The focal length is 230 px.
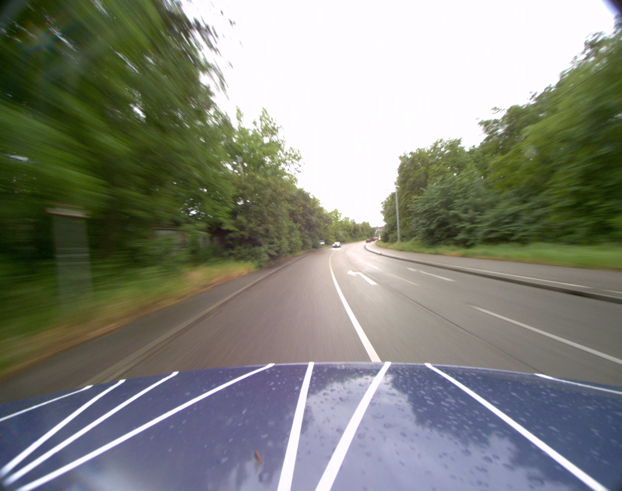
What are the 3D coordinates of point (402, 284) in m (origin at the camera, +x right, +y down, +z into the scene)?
(3.66, 1.57, 9.00)

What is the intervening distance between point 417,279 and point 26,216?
11839 millimetres

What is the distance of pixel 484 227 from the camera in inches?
647

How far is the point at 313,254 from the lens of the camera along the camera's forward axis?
106 ft

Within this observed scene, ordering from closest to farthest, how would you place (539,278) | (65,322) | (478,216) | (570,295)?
(65,322) → (570,295) → (539,278) → (478,216)

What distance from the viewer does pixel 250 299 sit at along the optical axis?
7.26 metres

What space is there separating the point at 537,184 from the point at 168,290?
2664 cm

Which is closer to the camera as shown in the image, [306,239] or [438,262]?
[438,262]

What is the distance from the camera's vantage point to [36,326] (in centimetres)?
352

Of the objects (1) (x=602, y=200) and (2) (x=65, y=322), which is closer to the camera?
(2) (x=65, y=322)

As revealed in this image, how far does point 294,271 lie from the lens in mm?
14527

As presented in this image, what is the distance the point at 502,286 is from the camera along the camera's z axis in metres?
7.77

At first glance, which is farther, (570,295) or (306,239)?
(306,239)

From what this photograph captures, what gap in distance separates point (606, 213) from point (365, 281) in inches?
481

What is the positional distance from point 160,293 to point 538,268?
45.5ft

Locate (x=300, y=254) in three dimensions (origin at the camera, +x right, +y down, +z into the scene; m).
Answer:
(-1.46, 1.28, 31.23)

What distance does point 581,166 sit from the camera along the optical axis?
460 inches

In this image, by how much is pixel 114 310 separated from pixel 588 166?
19.4 metres

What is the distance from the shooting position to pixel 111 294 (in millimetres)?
5287

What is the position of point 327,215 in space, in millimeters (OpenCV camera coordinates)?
(3116, -5678, 43115)

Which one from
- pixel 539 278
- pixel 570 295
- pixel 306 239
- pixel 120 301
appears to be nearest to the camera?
pixel 120 301

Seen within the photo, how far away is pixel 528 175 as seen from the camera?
20.5 m

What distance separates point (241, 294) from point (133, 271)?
3058 mm
